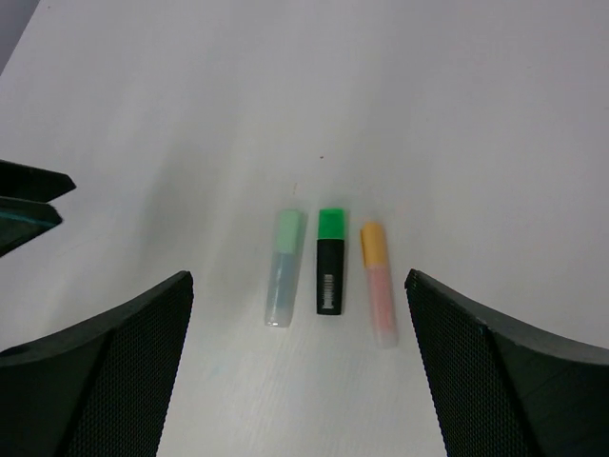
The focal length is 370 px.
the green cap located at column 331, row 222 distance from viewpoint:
0.370 meters
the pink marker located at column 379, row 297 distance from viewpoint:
0.342 meters
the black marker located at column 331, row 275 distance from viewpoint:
0.357 meters
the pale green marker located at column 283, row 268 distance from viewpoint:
0.384 meters
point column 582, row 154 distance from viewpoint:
0.346 meters
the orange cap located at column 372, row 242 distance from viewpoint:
0.352 meters
